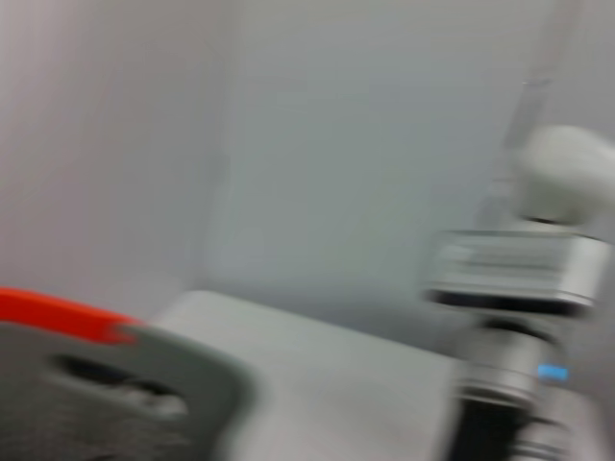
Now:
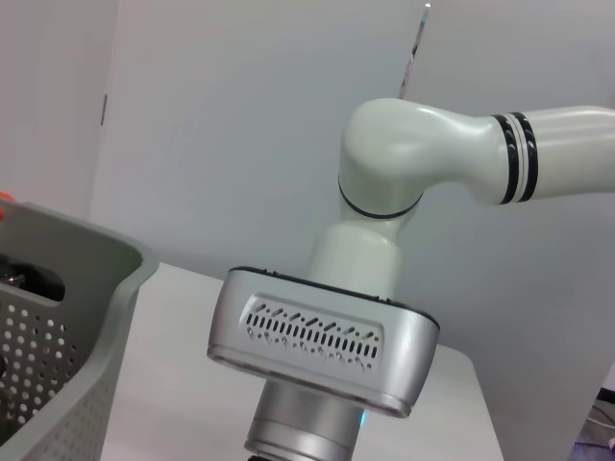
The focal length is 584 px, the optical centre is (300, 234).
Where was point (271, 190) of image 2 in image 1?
[379, 232]
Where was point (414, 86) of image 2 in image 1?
[528, 120]
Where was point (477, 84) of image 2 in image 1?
[600, 113]
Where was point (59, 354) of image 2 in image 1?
out of view
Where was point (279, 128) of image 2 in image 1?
[384, 171]
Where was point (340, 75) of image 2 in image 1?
[446, 114]
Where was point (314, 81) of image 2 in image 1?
[419, 122]
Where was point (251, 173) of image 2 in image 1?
[358, 216]
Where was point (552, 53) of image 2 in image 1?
out of view
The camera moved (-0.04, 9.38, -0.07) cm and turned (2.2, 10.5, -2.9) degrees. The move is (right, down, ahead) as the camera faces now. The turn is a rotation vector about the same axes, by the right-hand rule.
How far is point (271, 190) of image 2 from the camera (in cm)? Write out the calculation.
Same point in image 1: (379, 232)
Lens distortion: small
Corrected for the turn = (379, 232) rotated by (-2.2, -10.5, 2.9) degrees = (271, 256)
Disparity in y = 256 - 190 = 66 px
Pixels from centre = 256 - 234 = 22 px
Depth = (focal length · move down - pixels from centre · move ahead) / disparity = (584 · 9.38 - 22 · (-0.07)) / 66 = (5477.92 - (-1.54)) / 66 = 5479.46 / 66 = 83.0 cm
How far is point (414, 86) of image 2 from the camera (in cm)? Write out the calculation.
Same point in image 1: (528, 120)
Lens distortion: small
Corrected for the turn = (528, 120) rotated by (-2.2, -10.5, 2.9) degrees = (415, 157)
Disparity in y = 157 - 86 = 71 px
Pixels from centre = 157 - 234 = -77 px
Depth = (focal length · move down - pixels from centre · move ahead) / disparity = (584 · 9.38 - (-77) · (-0.07)) / 71 = (5477.92 - 5.39) / 71 = 5472.53 / 71 = 77.1 cm
